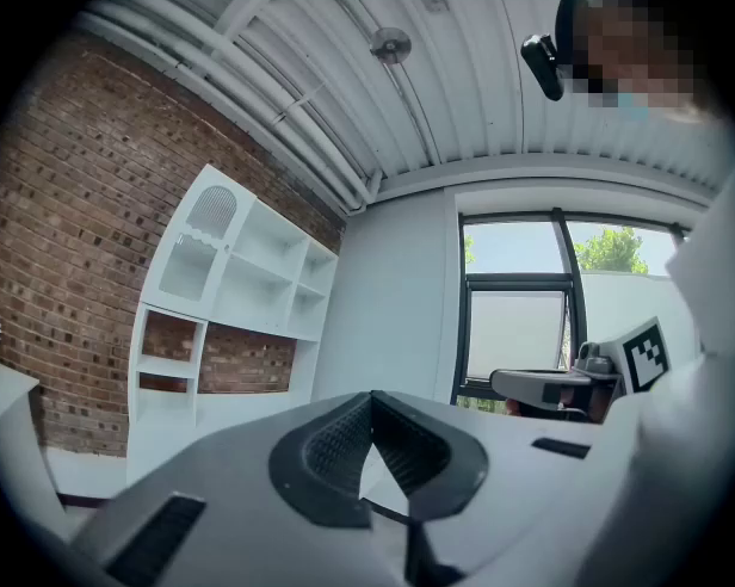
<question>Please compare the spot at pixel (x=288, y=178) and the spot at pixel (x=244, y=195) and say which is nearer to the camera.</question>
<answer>spot at pixel (x=244, y=195)</answer>
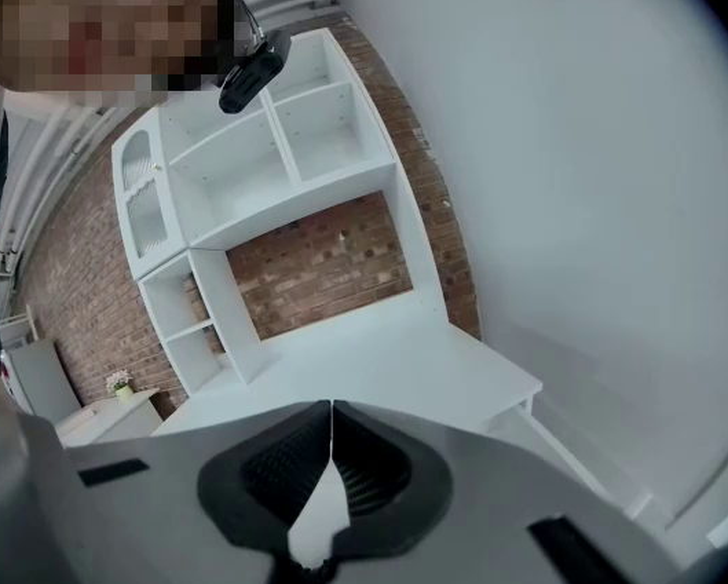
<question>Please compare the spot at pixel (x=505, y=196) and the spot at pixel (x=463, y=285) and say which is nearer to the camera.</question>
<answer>spot at pixel (x=505, y=196)</answer>
